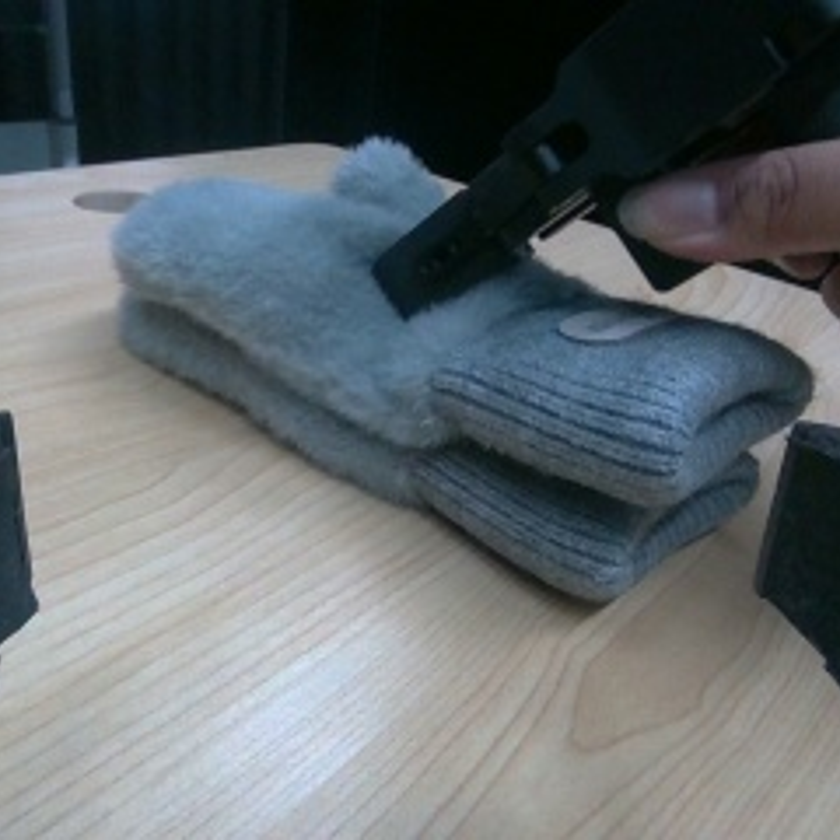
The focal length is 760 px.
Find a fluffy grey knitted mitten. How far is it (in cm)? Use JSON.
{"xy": [551, 411], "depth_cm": 17.4}
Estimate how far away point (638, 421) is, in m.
0.16
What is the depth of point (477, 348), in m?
0.20
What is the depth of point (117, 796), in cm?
13.6
